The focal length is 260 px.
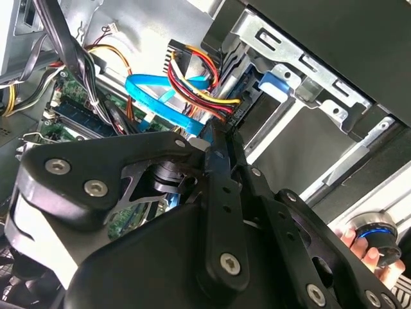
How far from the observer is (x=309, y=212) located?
11.3 cm

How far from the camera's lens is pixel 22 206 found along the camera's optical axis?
0.224 ft

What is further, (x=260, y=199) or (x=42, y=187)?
(x=260, y=199)

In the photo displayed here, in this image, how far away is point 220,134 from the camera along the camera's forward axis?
0.141m

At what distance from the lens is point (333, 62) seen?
0.381 feet

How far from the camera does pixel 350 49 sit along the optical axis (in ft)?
0.371

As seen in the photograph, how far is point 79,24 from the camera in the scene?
0.726ft

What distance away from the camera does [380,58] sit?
0.114 metres

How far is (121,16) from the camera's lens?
0.878 ft

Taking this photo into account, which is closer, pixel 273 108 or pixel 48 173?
pixel 48 173

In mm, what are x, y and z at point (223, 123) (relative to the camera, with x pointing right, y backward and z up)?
(11, -155, 18)

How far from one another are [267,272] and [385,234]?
0.383 meters

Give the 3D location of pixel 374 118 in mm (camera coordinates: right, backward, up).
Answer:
(90, -133, 18)

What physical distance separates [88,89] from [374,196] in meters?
0.396

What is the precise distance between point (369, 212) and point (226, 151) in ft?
1.183

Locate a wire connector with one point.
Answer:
(234, 115)

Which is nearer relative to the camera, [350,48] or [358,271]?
[358,271]
